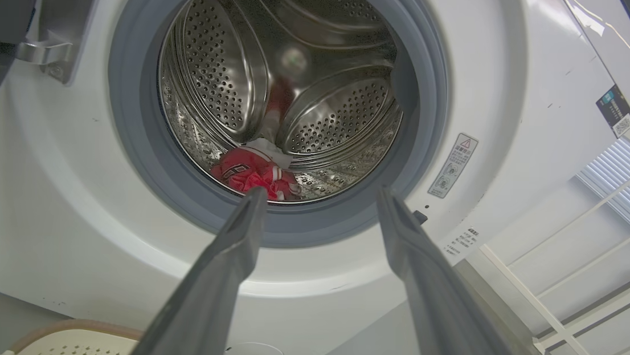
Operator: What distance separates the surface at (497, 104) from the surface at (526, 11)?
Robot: about 8.6 cm
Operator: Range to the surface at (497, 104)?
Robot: about 28.0 cm
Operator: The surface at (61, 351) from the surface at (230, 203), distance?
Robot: about 28.5 cm
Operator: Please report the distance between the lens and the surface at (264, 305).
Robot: about 42.0 cm
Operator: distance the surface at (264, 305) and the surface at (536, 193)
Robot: about 39.4 cm
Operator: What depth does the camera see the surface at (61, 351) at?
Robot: about 35.9 cm
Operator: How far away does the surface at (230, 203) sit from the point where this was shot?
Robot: about 40.9 cm
